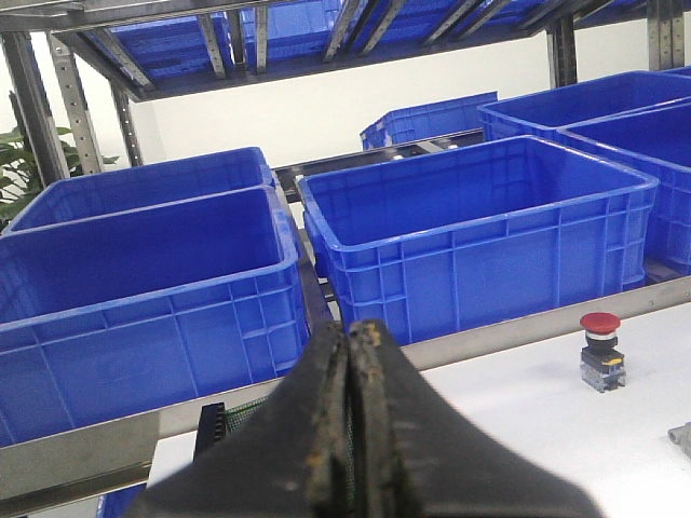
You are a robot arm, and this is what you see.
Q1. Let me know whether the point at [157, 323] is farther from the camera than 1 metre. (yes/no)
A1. No.

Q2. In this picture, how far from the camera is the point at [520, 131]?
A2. 1.067 metres.

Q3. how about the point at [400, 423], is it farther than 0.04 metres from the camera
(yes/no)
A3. Yes.

